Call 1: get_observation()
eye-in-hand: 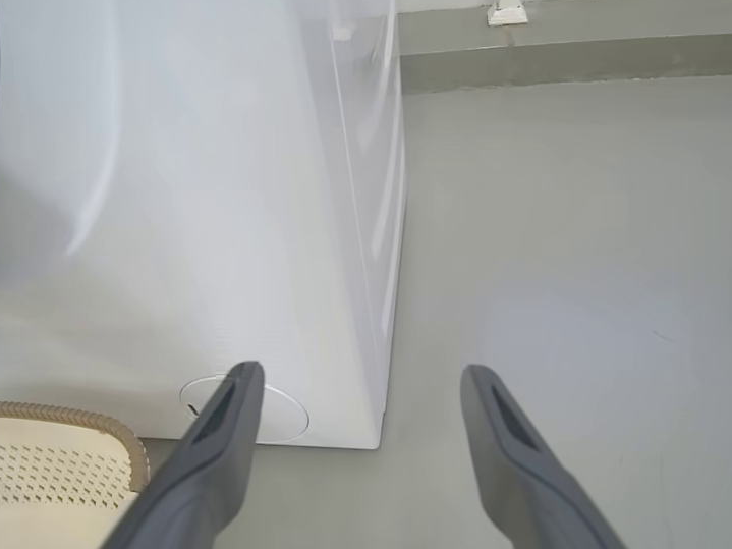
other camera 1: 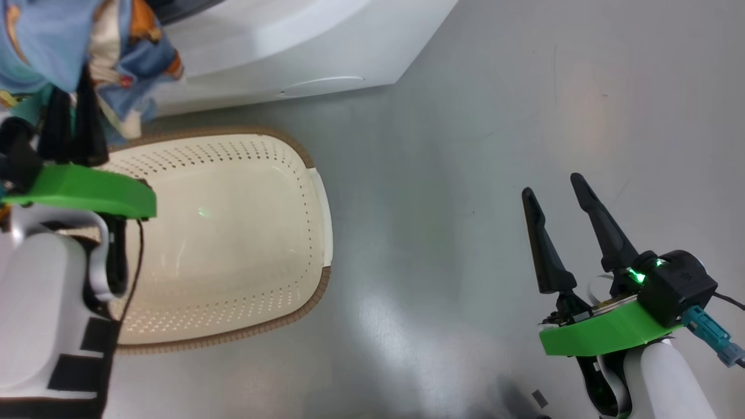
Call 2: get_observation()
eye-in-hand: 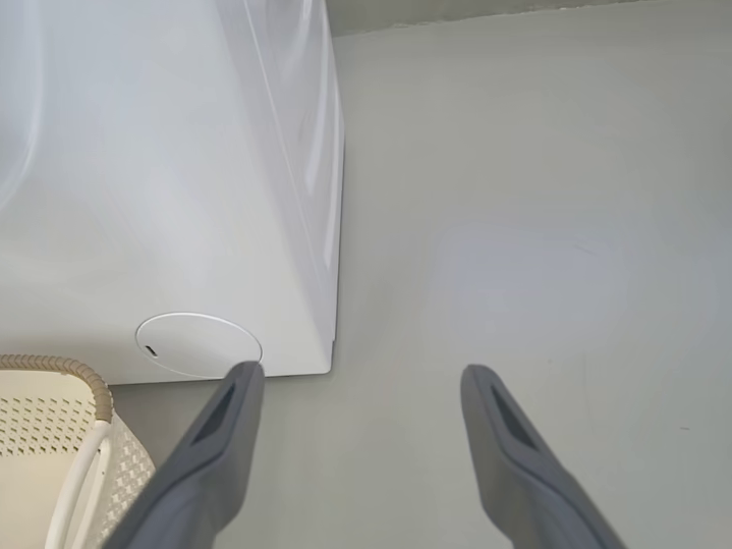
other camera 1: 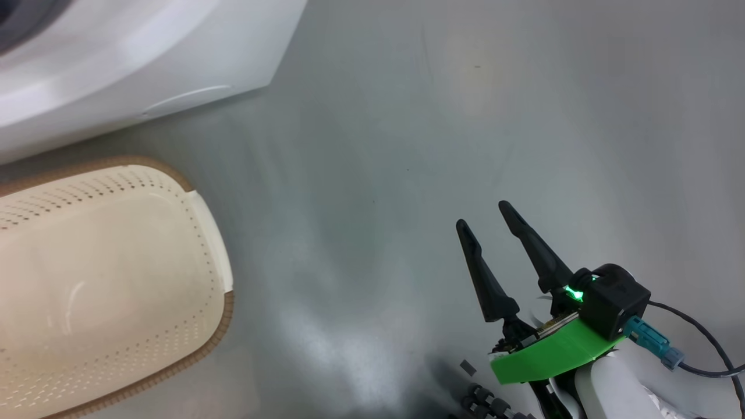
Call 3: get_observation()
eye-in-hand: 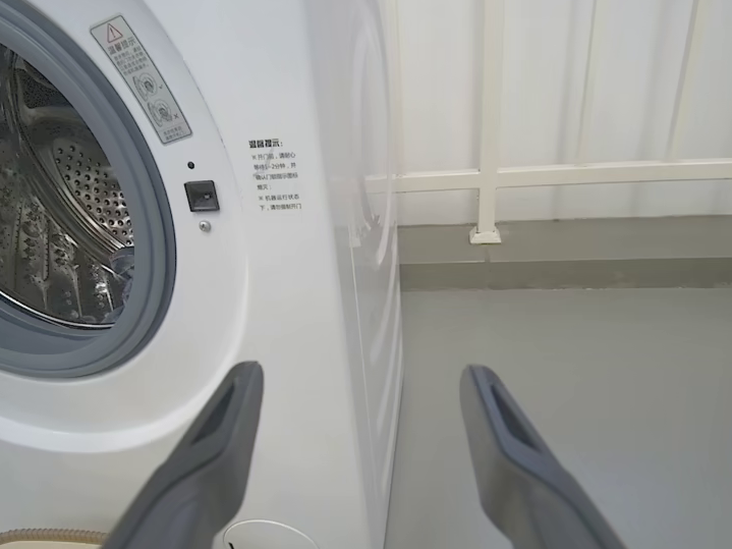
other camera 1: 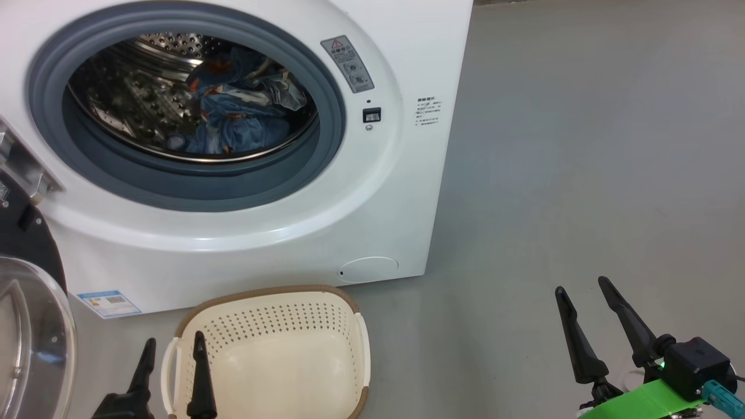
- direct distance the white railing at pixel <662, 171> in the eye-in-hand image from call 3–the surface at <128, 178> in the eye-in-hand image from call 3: 103.6 centimeters
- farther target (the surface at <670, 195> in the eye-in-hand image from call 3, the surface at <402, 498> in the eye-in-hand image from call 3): The surface at <670, 195> in the eye-in-hand image from call 3
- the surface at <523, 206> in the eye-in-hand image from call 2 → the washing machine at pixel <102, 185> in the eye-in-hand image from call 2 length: 44.1 centimeters
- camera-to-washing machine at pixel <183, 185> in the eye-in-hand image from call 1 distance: 23.5 centimeters
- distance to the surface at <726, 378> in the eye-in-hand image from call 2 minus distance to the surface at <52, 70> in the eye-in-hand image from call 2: 19.4 centimeters
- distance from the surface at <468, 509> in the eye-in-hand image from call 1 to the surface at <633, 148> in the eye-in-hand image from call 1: 55.3 centimeters
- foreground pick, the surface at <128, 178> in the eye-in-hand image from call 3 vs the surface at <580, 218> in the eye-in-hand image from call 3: The surface at <128, 178> in the eye-in-hand image from call 3
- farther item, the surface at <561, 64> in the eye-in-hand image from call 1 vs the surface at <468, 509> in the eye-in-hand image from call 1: The surface at <561, 64> in the eye-in-hand image from call 1
